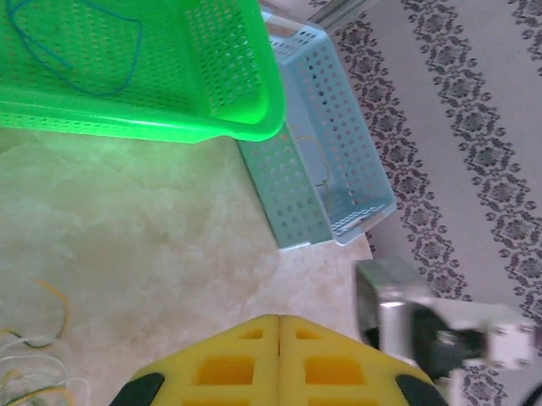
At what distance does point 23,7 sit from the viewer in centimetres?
30.6

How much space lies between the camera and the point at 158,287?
1.062 feet

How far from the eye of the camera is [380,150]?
2.252ft

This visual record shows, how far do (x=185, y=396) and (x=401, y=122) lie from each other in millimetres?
670

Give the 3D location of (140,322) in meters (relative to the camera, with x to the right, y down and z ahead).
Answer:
(-0.105, 0.097, 0.303)

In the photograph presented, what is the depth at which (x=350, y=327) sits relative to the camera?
515mm

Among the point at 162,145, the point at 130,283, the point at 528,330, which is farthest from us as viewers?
the point at 162,145

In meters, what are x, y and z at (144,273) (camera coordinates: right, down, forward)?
(-0.107, 0.060, 0.318)

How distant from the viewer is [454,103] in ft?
1.972

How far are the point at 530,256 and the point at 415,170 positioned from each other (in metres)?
0.217

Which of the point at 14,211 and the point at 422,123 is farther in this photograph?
the point at 422,123

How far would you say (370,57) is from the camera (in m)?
0.686

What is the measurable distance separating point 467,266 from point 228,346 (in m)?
0.632

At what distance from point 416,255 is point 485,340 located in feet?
1.816

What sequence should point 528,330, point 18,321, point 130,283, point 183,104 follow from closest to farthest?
1. point 528,330
2. point 18,321
3. point 130,283
4. point 183,104

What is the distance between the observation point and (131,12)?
0.390m

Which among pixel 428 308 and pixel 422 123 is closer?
pixel 428 308

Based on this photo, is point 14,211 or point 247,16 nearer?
point 14,211

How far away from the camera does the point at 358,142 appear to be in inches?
22.38

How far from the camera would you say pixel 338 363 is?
7.3 centimetres

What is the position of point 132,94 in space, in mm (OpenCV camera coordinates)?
(-134, -105, 361)

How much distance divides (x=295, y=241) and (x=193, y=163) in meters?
0.146

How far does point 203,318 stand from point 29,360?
14.0 cm
